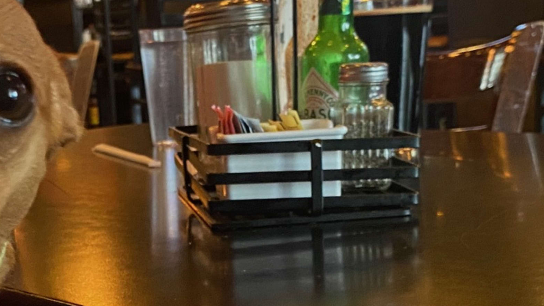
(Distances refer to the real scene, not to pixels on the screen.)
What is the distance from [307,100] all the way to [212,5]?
0.24 metres

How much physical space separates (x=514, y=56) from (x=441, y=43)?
8.01 ft

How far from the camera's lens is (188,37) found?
1388 millimetres

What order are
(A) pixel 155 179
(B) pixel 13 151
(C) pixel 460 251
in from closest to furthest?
1. (B) pixel 13 151
2. (C) pixel 460 251
3. (A) pixel 155 179

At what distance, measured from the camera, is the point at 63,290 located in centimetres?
75

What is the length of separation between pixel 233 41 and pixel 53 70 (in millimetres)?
508

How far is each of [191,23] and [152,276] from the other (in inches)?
24.0

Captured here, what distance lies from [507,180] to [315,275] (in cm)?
48

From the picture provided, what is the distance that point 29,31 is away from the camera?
0.76 meters

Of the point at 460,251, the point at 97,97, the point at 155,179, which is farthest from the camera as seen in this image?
the point at 97,97

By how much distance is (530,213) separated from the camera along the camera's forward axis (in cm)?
99

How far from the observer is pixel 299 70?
125 centimetres

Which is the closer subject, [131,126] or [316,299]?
[316,299]

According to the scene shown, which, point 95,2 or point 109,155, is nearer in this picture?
point 109,155

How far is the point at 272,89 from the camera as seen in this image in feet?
4.04

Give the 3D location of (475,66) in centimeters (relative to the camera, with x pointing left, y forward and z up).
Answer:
(-42, 202, 18)

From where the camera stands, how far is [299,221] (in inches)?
38.2

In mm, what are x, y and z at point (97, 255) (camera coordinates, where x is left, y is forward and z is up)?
(162, 862, -95)

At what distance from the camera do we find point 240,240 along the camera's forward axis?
36.4 inches

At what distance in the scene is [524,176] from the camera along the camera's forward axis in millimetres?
1212

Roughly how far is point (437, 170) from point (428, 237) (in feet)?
1.32

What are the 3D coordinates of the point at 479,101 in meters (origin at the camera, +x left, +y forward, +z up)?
(-0.93, 4.38, 0.23)

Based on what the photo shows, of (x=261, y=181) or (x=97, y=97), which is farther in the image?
(x=97, y=97)
